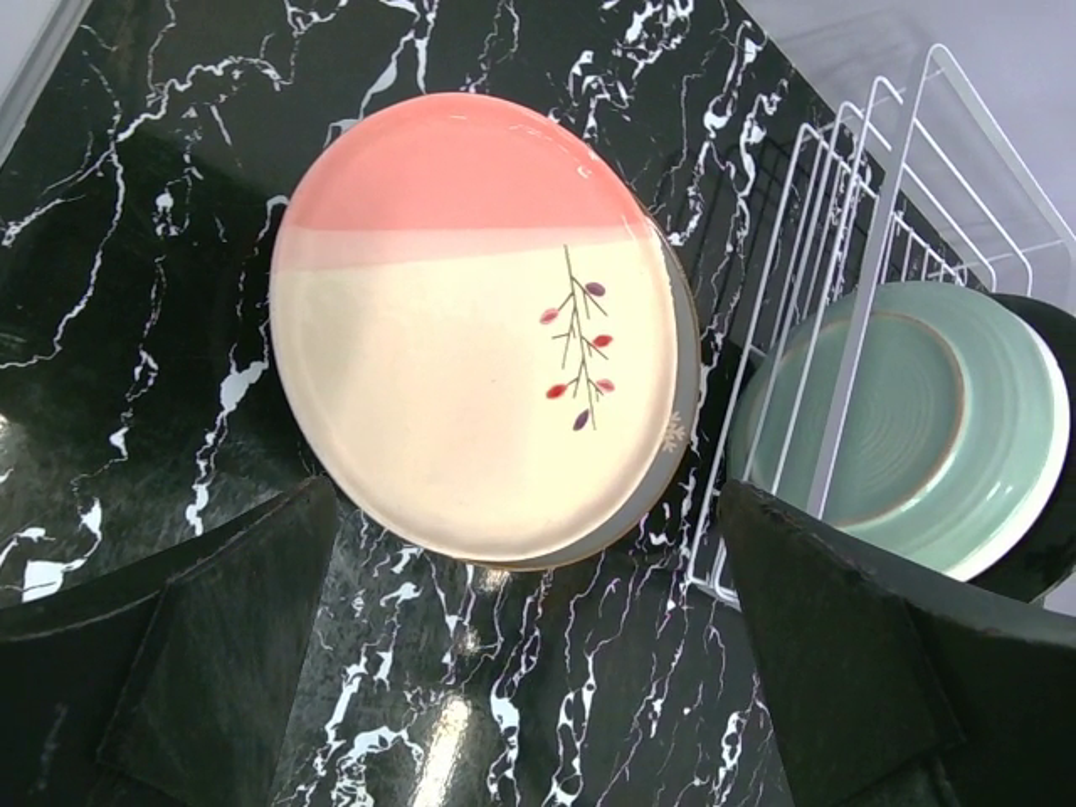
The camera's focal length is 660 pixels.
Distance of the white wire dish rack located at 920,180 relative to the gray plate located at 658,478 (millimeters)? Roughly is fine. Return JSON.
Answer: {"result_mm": 401}
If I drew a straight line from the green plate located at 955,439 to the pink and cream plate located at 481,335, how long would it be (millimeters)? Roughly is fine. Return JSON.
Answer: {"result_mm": 245}
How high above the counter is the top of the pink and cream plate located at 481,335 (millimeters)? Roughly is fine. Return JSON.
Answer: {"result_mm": 79}
